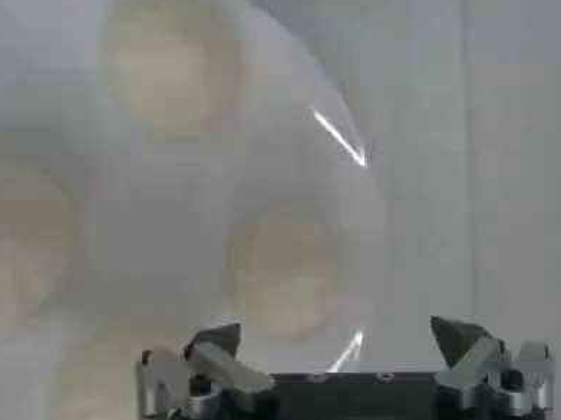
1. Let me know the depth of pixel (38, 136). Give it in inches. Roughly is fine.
10 in.
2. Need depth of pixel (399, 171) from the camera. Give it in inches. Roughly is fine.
16 in.
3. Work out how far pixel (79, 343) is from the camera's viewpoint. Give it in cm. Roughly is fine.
26 cm.
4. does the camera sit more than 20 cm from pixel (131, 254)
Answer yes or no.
Yes.
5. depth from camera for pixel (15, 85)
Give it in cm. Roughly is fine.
25 cm.
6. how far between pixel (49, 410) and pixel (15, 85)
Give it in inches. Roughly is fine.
7 in.
